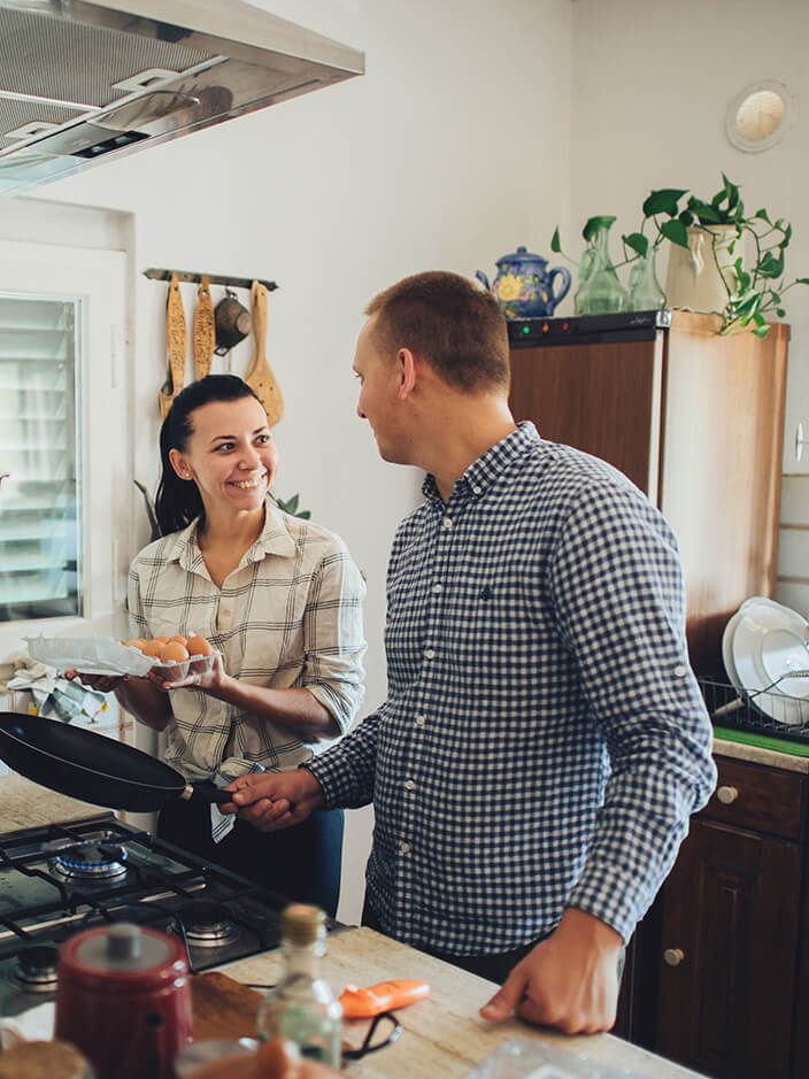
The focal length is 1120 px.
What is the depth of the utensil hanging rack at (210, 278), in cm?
284.1
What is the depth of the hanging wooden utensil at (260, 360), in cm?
294.9
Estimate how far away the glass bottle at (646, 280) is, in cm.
300.8
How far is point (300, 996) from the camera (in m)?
0.878
